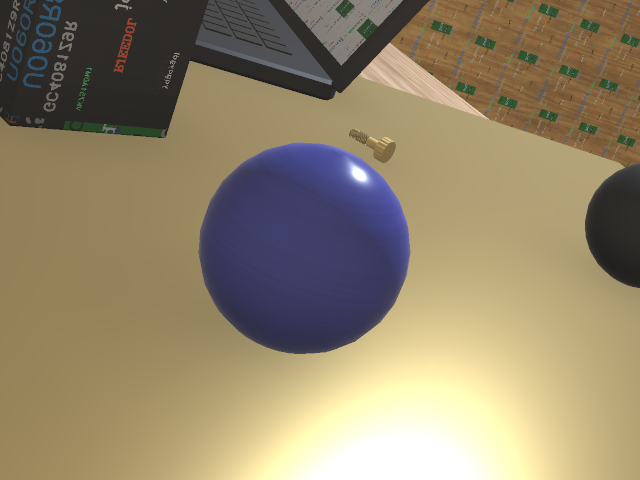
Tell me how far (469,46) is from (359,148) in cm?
334.4

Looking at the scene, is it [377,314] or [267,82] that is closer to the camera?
[377,314]

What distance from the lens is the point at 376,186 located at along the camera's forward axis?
0.245 metres

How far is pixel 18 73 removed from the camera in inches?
13.26

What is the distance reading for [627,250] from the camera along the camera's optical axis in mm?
408

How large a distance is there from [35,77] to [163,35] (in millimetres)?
52

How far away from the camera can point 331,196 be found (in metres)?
0.236

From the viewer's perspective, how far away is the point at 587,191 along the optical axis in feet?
1.898

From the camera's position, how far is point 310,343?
0.804 feet

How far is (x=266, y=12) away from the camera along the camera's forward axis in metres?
0.674

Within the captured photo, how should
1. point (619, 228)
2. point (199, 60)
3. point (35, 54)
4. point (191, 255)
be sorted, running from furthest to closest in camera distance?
point (199, 60)
point (619, 228)
point (35, 54)
point (191, 255)

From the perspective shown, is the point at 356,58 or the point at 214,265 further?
the point at 356,58

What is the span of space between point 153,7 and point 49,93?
0.163 feet

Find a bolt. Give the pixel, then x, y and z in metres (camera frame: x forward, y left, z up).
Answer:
(379, 148), at (0.469, -0.029, 0.045)

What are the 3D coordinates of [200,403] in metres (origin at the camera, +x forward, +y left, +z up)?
(0.227, 0.028, -0.039)

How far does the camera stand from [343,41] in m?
0.569

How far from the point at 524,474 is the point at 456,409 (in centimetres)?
2.8

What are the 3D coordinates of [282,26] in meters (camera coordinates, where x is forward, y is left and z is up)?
(0.647, 0.025, 0.144)
